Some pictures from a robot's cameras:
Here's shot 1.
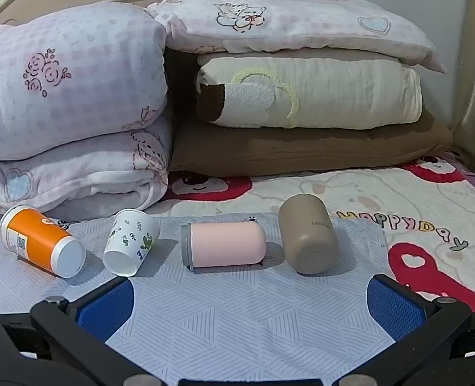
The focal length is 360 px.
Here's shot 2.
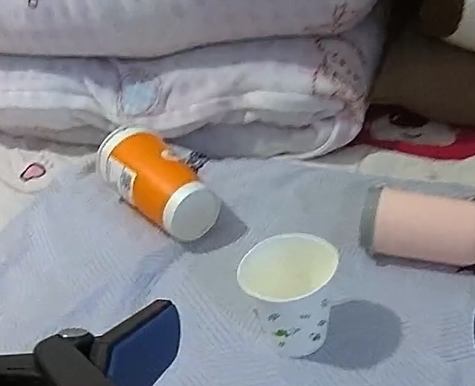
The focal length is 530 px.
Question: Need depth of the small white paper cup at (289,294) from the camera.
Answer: 384 mm.

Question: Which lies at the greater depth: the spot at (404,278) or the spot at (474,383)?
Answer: The spot at (404,278).

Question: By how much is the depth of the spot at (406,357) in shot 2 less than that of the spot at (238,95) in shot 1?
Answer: 253 mm.

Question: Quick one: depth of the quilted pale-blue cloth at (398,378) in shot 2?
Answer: 383 mm.

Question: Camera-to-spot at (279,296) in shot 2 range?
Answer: 385 mm.

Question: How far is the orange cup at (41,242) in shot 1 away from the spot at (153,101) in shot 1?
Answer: 292 mm.

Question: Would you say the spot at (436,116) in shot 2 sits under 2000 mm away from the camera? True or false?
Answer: True.

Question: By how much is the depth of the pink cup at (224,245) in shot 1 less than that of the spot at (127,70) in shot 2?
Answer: 202 mm.

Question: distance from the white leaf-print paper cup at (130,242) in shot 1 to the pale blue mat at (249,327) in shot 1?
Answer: 193 mm.

